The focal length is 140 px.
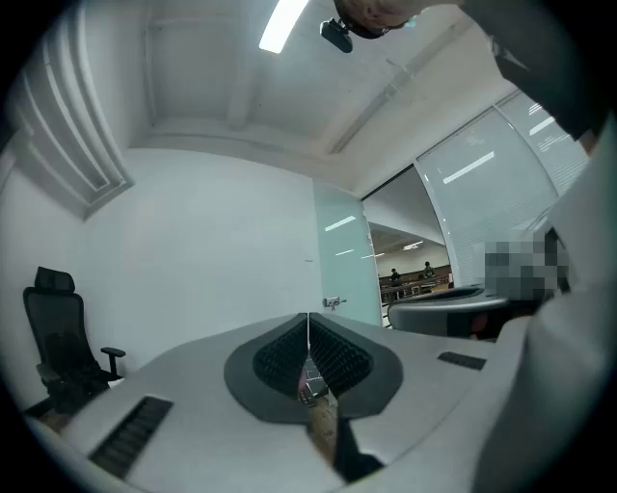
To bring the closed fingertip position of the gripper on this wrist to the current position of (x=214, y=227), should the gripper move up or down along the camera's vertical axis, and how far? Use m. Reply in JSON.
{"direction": "up", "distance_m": 0.193}

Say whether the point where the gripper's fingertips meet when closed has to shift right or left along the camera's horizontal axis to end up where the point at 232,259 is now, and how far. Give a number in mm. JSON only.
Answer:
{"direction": "left", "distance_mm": 619}

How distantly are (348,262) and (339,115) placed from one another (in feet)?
7.34

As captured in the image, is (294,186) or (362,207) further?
(362,207)

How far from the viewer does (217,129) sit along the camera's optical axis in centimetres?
148.5

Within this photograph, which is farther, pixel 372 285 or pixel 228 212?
pixel 372 285

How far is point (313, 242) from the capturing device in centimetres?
153.2

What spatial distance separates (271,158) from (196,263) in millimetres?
1616

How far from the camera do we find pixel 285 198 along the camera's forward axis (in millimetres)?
1527

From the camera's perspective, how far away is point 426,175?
47.13 inches

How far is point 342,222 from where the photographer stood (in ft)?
5.83

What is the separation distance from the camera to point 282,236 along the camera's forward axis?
1.39 m

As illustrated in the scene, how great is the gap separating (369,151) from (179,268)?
9.270 ft

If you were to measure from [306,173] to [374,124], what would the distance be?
1507 millimetres

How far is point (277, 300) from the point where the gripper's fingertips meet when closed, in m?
1.19

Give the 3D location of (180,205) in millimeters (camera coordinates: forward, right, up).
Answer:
(1007, -1096, 336)

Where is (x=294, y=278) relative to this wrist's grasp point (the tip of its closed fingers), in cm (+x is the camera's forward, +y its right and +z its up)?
(120.6, -12.6, -26.6)

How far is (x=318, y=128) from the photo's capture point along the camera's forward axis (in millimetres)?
2017

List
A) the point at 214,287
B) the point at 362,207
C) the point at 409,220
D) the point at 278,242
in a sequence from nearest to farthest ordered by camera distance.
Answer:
the point at 214,287 → the point at 278,242 → the point at 362,207 → the point at 409,220

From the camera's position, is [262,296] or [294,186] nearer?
[262,296]

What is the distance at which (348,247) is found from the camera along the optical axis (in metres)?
1.69

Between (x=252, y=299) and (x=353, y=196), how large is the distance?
186.3 cm

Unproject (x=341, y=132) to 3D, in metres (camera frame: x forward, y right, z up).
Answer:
(2.033, 0.571, 1.859)

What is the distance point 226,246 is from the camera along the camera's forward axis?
1.12m

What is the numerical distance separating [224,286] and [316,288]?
32.76 inches

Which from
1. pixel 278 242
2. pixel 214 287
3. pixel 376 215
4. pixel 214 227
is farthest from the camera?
pixel 376 215

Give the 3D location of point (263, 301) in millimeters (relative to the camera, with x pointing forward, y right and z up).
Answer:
(1133, -361, -480)
